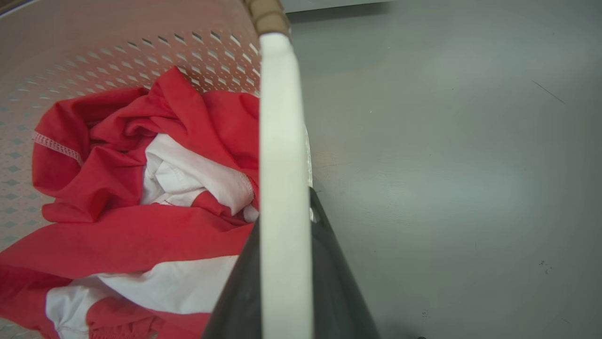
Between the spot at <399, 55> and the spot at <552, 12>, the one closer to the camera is the spot at <399, 55>.
